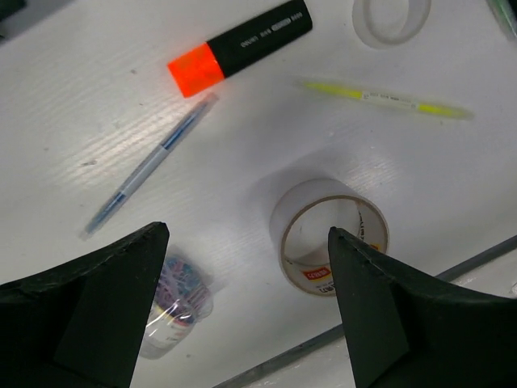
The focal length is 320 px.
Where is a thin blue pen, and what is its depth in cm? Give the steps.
Pixel: (160, 153)
Edge pixels: (85, 233), (214, 95)
Span in the image = sqrt((214 - 85)^2 + (233 - 95)^2) = 189 px
True span: about 15.2 cm
Distance = focal length * true span / span in the image = 320 * 15.2 / 189 = 25.7 cm
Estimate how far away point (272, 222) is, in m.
0.264
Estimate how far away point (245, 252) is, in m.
0.275
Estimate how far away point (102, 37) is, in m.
0.219
